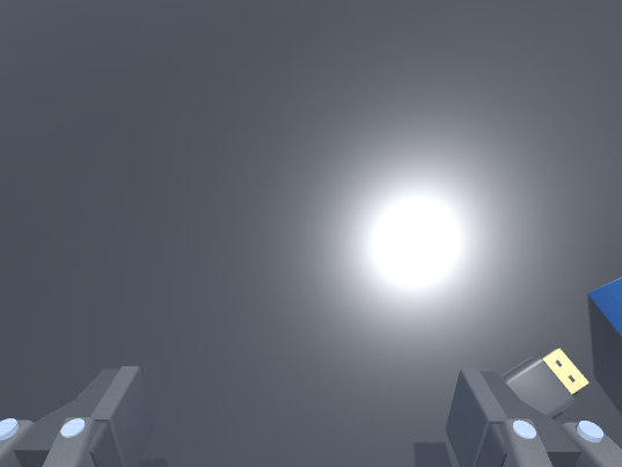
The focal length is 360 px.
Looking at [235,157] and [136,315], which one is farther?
[235,157]

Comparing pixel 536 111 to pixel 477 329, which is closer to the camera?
pixel 477 329

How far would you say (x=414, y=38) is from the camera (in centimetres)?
21.7

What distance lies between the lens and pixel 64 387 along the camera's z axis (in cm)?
16.0

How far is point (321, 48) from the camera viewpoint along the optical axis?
0.224 meters

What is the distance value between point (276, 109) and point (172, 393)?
6.12 inches

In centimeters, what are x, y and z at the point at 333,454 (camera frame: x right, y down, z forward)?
(0.8, 8.5, 13.6)

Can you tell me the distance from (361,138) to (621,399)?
15.4 centimetres

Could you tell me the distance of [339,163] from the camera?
0.620 ft

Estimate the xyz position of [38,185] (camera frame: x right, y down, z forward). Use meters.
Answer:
(-0.158, -0.028, 0.209)

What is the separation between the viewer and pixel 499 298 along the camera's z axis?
15.2 centimetres

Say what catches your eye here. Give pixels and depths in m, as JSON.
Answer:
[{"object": "plug", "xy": [546, 381], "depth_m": 0.129}]

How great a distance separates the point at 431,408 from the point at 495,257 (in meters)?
0.070

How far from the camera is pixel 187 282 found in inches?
6.82

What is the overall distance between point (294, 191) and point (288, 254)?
0.112 ft

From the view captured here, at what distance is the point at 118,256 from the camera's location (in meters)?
0.184

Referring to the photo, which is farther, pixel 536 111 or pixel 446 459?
pixel 536 111

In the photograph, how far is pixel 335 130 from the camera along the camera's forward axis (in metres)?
0.198
